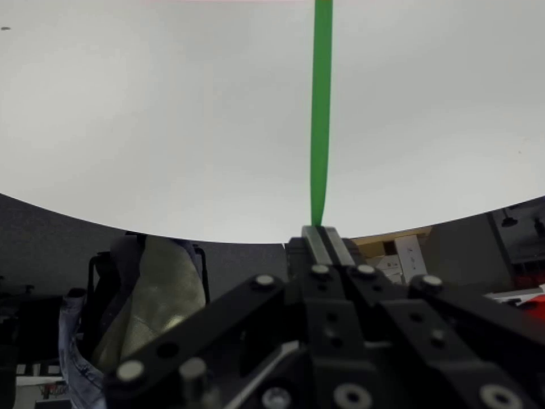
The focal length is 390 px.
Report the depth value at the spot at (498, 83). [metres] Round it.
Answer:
The spot at (498, 83) sits about 0.44 metres away.
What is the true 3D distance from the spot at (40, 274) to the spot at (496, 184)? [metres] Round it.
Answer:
That's roughly 3.50 metres.
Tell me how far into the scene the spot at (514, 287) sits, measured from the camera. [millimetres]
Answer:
I'd say 2140 millimetres.
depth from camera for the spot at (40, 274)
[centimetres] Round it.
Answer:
319 centimetres from the camera.
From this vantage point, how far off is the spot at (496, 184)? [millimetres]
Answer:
Somewhere near 677 millimetres.
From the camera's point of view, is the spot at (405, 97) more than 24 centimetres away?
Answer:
yep
